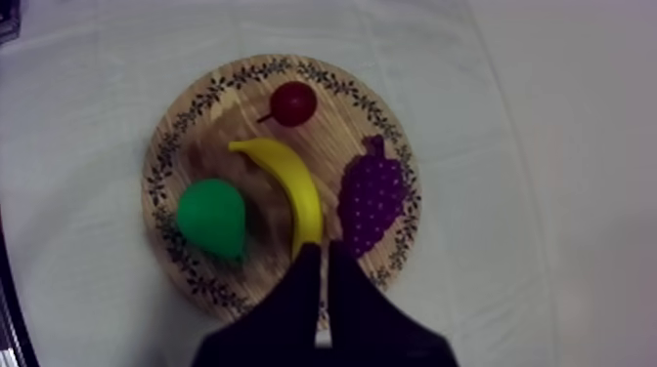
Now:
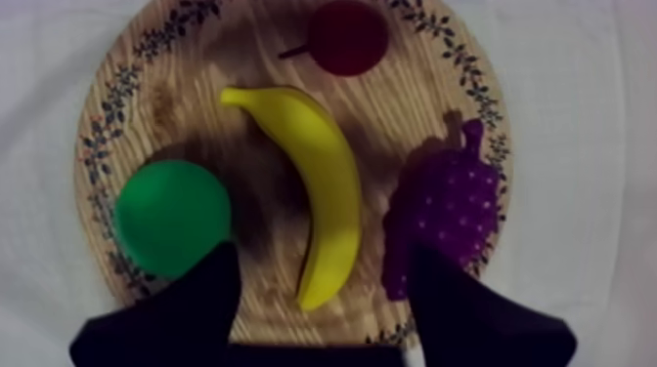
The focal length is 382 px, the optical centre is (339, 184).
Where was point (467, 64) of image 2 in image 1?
[370, 107]
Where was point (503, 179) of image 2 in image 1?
[412, 172]
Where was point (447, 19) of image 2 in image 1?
[352, 82]
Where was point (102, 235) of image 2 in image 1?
[162, 237]
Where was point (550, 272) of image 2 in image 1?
[477, 238]
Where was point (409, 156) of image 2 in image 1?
[344, 169]
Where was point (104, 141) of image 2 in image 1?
[160, 178]
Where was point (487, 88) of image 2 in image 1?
[386, 118]
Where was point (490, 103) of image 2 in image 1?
[390, 127]
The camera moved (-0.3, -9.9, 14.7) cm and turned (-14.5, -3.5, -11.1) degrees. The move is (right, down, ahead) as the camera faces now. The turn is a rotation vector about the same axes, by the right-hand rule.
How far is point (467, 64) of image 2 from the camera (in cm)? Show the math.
Match in image 1: (370, 107)
Lens distortion: too large to triangulate
Depth by eye ≈ 25.2 cm
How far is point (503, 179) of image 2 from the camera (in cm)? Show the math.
Match in image 1: (412, 172)
Lens distortion: too large to triangulate
Depth by eye ≈ 27.5 cm
